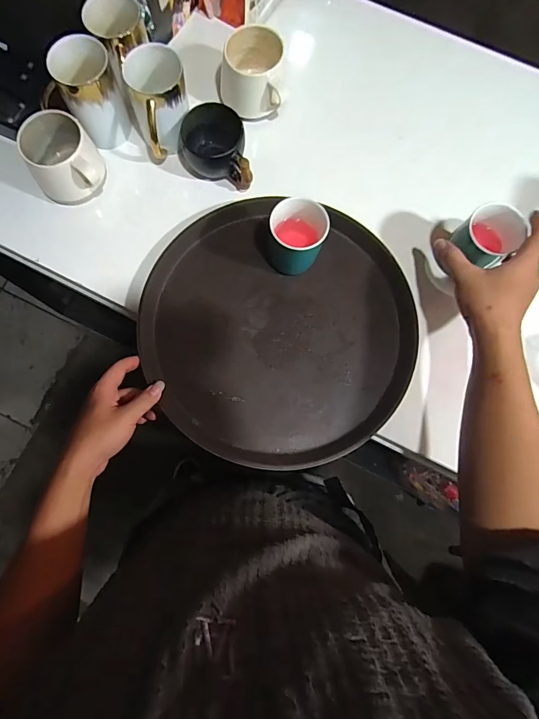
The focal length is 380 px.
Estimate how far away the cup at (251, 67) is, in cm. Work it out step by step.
Endpoints: (253, 24), (248, 121)
Actual span ≈ 13.3 cm
Span in the image = √((253 − 248)² + (121 − 24)²) = 97 px
Distance from the camera = focal length × actual span ÷ span in the image = 380 × 13.3 ÷ 97 = 52.1 cm
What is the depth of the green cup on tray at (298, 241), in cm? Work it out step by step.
Endpoints: (298, 197), (298, 274)
Actual span ≈ 9.5 cm
Span in the image = 274 − 197 = 77 px
Distance from the camera = focal length × actual span ÷ span in the image = 380 × 9.5 ÷ 77 = 46.9 cm
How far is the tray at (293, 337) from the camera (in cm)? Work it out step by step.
Endpoints: (136, 333), (418, 333)
Actual span ≈ 35.7 cm
Span in the image = 418 − 136 = 282 px
Distance from the camera = focal length × actual span ÷ span in the image = 380 × 35.7 ÷ 282 = 48.1 cm
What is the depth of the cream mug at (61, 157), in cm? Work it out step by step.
Endpoints: (31, 115), (90, 200)
Actual span ≈ 13.4 cm
Span in the image = √((90 − 31)² + (200 − 115)²) = 103 px
Distance from the camera = focal length × actual span ÷ span in the image = 380 × 13.4 ÷ 103 = 49.4 cm
